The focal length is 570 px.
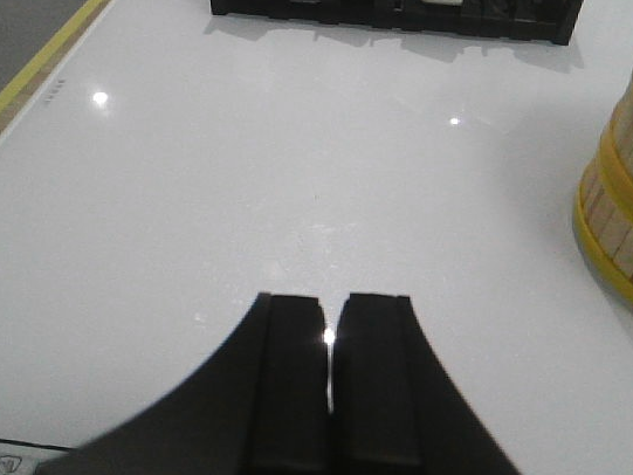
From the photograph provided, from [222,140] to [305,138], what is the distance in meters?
0.073

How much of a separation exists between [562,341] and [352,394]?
0.329 m

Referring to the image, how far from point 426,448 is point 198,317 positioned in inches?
12.67

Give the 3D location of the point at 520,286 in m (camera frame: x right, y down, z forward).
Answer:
(0.142, 0.034, 0.401)

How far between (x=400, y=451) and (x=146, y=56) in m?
0.588

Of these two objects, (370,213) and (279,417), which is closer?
(279,417)

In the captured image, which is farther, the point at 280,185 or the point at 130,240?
the point at 280,185

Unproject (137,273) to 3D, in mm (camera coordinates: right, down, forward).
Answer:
(-125, 25, 407)

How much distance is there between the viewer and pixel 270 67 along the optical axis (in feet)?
1.913

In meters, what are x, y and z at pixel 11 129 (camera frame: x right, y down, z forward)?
(-0.268, -0.095, 0.511)

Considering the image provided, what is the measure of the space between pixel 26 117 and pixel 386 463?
53.9cm

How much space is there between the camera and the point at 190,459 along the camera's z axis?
0.068 metres

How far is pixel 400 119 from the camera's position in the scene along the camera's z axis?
527 mm

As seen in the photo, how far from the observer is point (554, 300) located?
0.394 metres

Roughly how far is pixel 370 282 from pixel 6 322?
0.782ft

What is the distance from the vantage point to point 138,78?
563 millimetres

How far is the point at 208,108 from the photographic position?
0.535 meters

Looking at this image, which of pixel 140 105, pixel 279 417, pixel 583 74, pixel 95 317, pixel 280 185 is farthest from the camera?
pixel 583 74

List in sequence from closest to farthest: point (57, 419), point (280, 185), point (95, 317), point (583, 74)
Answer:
point (57, 419) < point (95, 317) < point (280, 185) < point (583, 74)

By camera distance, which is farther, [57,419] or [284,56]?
[284,56]

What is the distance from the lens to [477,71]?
581 millimetres

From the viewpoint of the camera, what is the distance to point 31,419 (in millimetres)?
338

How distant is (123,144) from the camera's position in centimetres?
49.7
